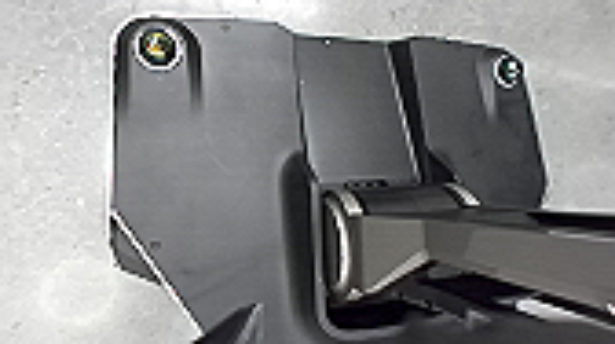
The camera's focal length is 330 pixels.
From the lens, the surface at (45, 239) is about 61.9 cm away.
The surface at (334, 67) appears at a camera distance of 53.6 cm.
From the viewpoint of this photo, the surface at (140, 323) is 65.5 cm away.
Depth comparison of the surface at (517, 195) and the surface at (550, 34): the farther is the surface at (550, 34).
